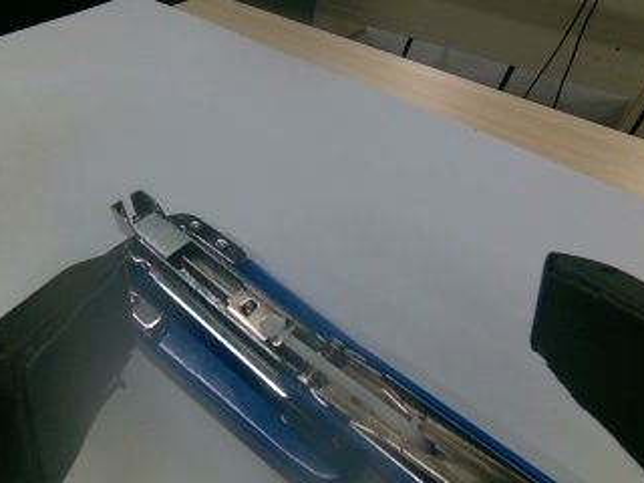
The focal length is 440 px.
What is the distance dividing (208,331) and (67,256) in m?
0.097

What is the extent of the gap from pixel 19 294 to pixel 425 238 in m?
0.190

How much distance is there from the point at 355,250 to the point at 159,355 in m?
0.100

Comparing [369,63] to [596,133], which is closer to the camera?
[596,133]

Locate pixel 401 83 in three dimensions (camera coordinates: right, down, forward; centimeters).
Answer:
(6.5, -13.1, 36.6)

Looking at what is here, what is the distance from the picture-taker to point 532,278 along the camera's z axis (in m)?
0.203

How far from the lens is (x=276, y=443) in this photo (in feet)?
0.458

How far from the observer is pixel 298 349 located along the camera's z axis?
0.139 m

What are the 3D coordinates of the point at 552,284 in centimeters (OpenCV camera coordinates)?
(4.5, 0.9, 8.9)

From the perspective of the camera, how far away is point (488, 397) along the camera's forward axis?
0.537 feet

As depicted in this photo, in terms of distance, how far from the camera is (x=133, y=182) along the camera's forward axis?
0.240 metres

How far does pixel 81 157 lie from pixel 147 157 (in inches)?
1.61

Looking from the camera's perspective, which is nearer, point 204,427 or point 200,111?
point 204,427

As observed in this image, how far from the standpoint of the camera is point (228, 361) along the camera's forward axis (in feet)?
0.501

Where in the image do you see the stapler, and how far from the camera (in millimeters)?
[288, 371], 134 millimeters

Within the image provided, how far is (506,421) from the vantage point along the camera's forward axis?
0.158 meters

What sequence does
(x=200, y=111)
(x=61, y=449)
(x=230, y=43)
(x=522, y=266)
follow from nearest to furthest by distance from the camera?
(x=61, y=449), (x=522, y=266), (x=200, y=111), (x=230, y=43)

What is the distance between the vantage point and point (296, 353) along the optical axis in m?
0.138
